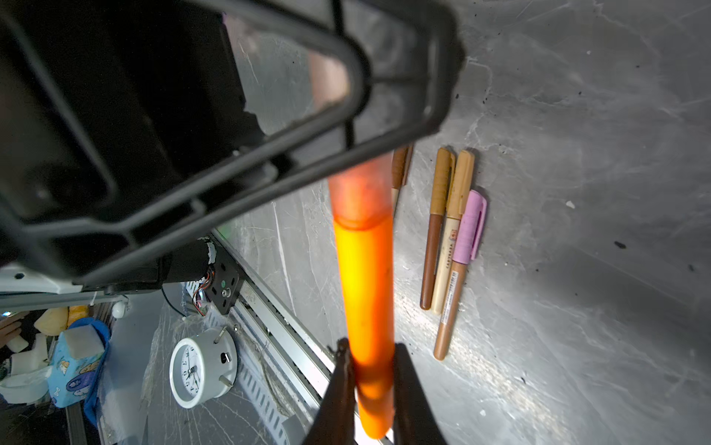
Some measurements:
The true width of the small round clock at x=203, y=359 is 9.8 centimeters.
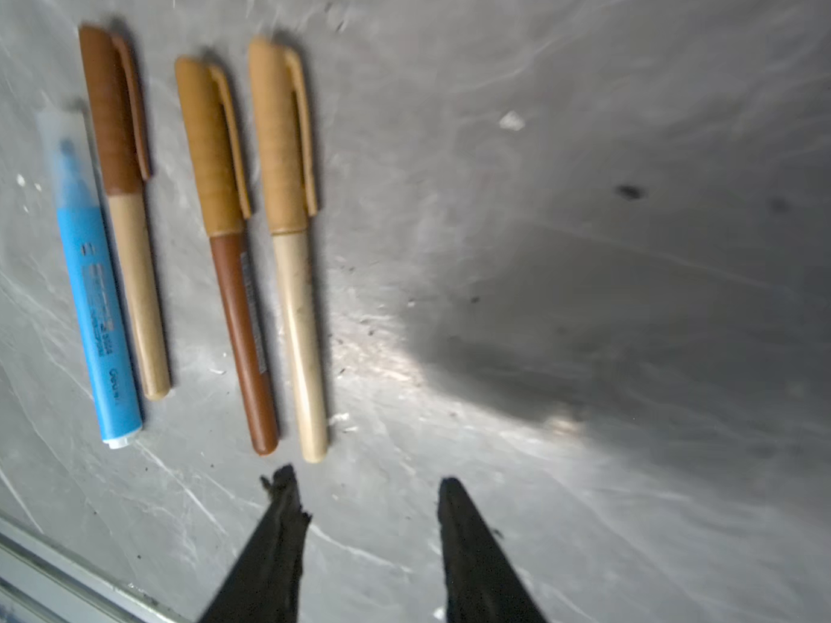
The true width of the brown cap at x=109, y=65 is 1.8 centimeters.
